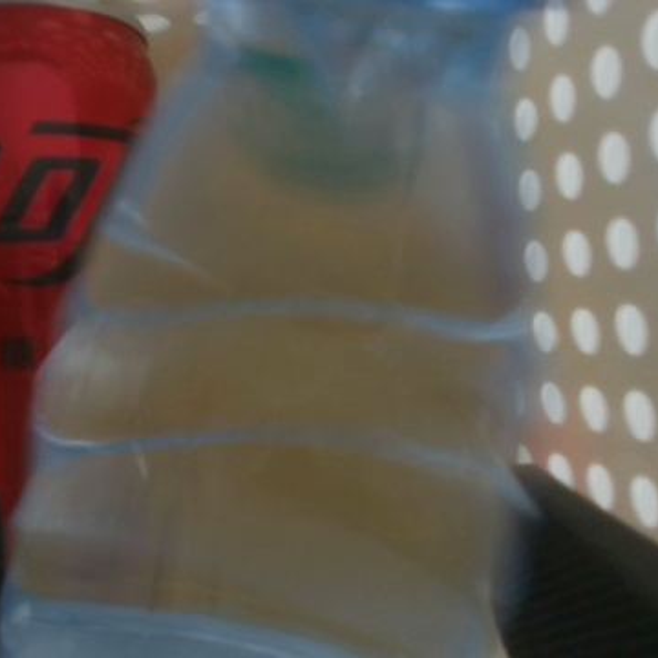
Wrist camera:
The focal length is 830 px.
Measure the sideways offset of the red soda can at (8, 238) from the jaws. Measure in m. 0.053 m left.
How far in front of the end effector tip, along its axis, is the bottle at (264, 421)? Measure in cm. Approx. 7.2 cm.
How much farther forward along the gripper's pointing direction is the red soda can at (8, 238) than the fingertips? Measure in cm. Approx. 8.0 cm.
